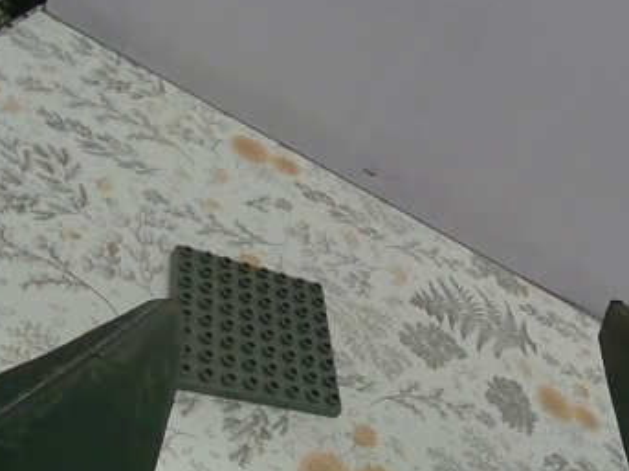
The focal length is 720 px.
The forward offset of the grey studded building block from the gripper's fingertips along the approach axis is 0.189 m.
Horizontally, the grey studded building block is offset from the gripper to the left.
